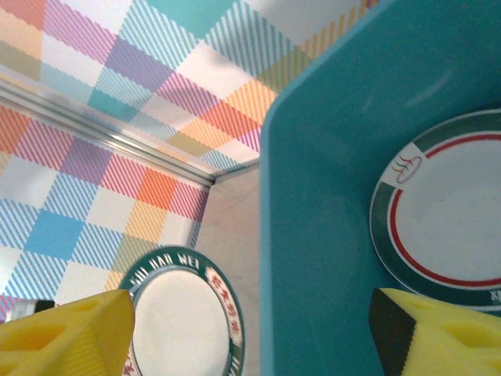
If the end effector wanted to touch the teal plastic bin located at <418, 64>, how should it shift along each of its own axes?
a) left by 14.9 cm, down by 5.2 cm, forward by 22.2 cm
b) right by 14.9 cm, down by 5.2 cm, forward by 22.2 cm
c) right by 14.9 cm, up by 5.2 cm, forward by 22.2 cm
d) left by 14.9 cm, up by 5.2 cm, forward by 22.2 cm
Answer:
c)
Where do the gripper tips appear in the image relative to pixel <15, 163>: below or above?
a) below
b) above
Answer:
a)
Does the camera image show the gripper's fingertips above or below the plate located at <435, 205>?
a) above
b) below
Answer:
b)
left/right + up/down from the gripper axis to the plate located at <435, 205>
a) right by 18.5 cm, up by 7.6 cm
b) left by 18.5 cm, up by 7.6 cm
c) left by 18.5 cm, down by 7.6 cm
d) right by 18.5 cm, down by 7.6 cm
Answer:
d)
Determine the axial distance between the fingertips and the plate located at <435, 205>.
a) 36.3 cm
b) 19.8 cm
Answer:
b)
